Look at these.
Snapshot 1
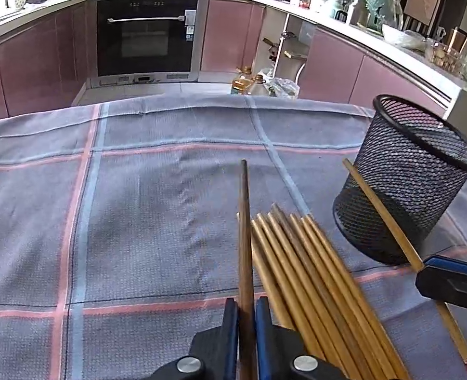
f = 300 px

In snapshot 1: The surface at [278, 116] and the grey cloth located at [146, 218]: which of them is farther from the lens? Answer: The surface at [278, 116].
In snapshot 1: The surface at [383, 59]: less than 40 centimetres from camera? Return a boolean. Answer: False
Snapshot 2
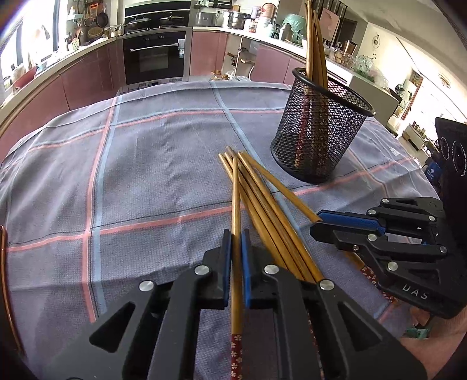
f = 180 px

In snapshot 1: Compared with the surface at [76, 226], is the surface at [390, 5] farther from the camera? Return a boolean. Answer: True
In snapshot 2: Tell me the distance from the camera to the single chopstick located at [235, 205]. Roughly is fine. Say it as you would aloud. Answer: Fourteen centimetres.
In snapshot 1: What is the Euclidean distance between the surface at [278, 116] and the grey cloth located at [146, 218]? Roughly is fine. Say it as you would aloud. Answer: Twenty centimetres.
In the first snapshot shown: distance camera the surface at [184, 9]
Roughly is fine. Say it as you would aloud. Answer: One hundred ninety centimetres.
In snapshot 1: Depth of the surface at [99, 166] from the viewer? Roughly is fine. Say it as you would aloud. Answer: Twenty-three centimetres.
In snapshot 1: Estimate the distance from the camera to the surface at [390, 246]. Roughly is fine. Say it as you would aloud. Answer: Nineteen centimetres.
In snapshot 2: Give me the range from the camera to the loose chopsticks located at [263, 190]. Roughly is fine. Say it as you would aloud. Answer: Sixteen centimetres.
